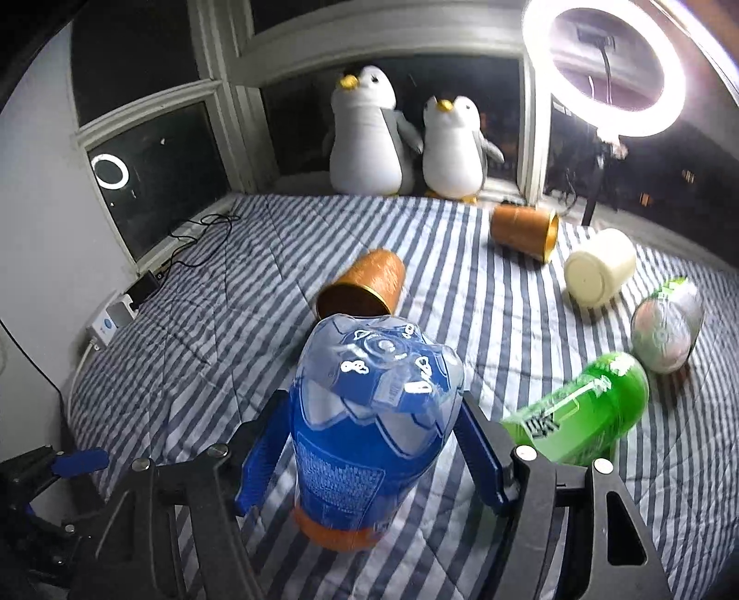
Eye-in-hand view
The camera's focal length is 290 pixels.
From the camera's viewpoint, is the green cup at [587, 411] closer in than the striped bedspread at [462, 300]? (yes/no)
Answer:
yes
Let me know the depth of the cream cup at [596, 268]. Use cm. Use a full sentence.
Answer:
Seen from the camera, the cream cup at [596, 268] lies at a depth of 23.3 centimeters.
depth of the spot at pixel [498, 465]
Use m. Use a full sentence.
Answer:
The distance between the lens and the spot at pixel [498, 465] is 0.068 meters.
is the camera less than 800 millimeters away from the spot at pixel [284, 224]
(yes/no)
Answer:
yes
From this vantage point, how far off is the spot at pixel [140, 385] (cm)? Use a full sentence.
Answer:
Along the camera's viewing axis, the spot at pixel [140, 385] is 26.9 centimeters out.
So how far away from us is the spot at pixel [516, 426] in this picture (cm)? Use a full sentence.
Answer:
In camera coordinates, the spot at pixel [516, 426] has a depth of 15.0 centimeters.
